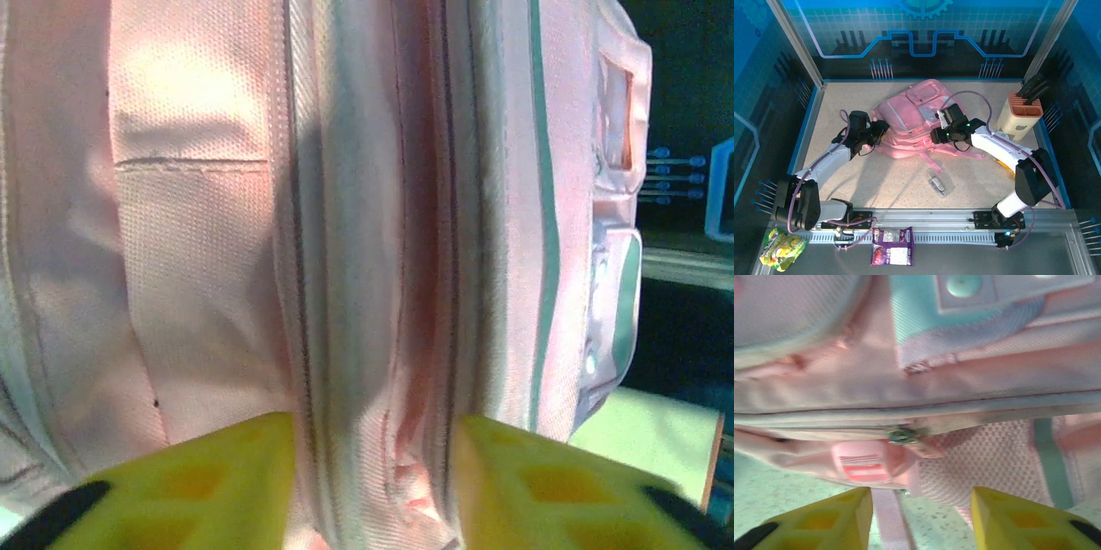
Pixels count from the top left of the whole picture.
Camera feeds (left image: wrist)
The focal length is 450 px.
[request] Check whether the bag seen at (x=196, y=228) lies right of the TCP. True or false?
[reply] False.
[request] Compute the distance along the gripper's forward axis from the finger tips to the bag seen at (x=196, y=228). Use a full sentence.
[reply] To be level with the bag seen at (x=196, y=228), the gripper must still advance 1.2 centimetres.
